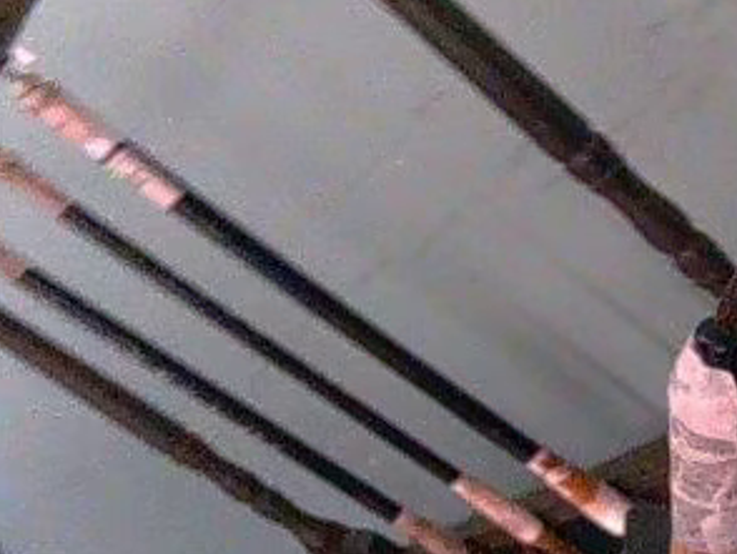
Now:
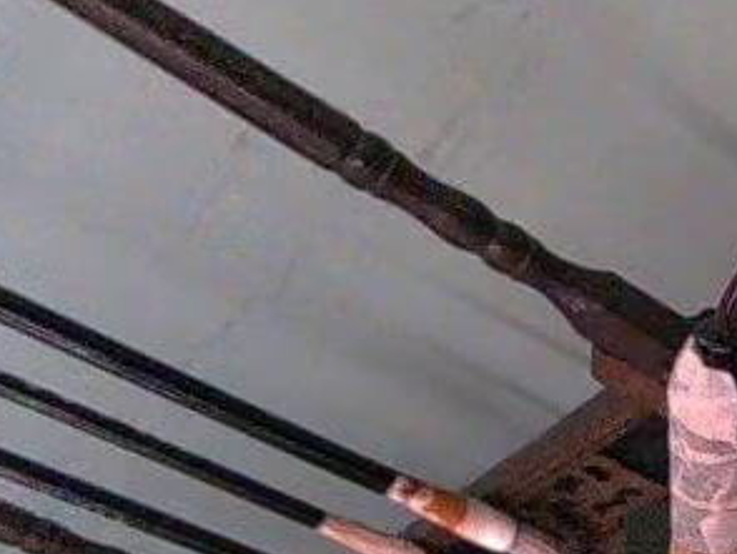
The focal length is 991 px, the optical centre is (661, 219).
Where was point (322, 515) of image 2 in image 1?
[457, 473]
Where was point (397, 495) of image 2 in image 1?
[537, 466]
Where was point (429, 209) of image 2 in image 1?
[637, 209]
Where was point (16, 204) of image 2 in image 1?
[199, 139]
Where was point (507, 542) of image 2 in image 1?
[627, 527]
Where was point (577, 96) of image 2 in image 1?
out of view
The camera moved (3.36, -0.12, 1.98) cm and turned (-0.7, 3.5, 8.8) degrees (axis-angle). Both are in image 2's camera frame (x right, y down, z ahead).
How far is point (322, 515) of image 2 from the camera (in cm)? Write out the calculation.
In image 1: (457, 473)
Lens distortion: small
Without the rotation = (457, 473) rotated by (0.7, -3.5, -8.8) degrees = (435, 497)
Parallax in x = 435 − 322 = 113 px
Pixels from centre = 435 − 661 = -226 px
Depth = (focal length × move right − pixels from centre × move ahead) ÷ parallax = (991 × 3.36 − (-226) × 1.98) ÷ 113 = (3329.76 − (-447.48)) ÷ 113 = 3777.24 ÷ 113 = 33.4 cm
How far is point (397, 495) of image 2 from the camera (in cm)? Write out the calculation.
In image 1: (537, 466)
Lens distortion: small
Without the rotation = (537, 466) rotated by (0.7, -3.5, -8.8) degrees = (514, 476)
Parallax in x = 514 − 397 = 117 px
Pixels from centre = 514 − 661 = -147 px
Depth = (focal length × move right − pixels from centre × move ahead) ÷ parallax = (991 × 3.36 − (-147) × 1.98) ÷ 117 = (3329.76 − (-291.06)) ÷ 117 = 3620.82 ÷ 117 = 30.9 cm
